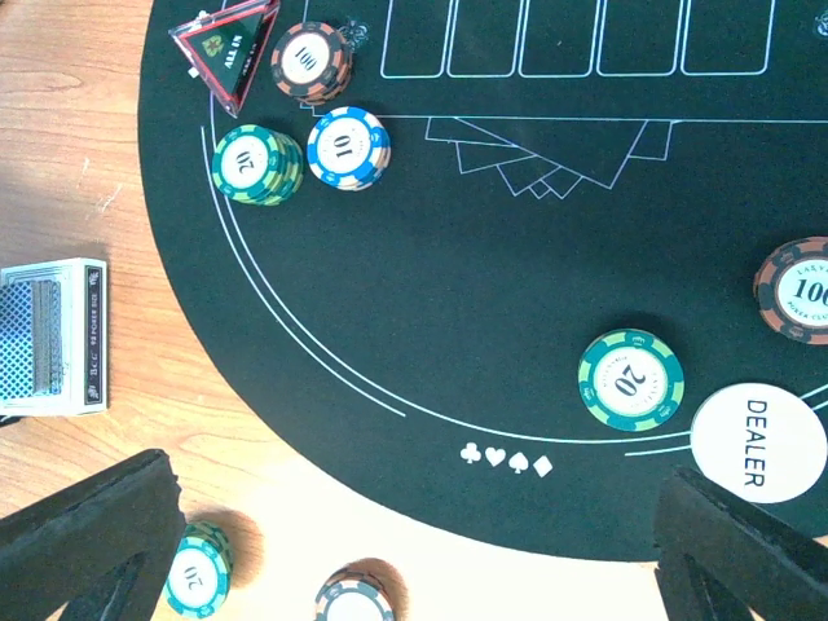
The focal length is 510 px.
**narrower than 3 in, the green chip at (630, 375)? Reply YES or NO.**
YES

**Who's farther from the camera here, the blue diamond-backed card at (16, 296) or the green chip at (630, 375)?**
the blue diamond-backed card

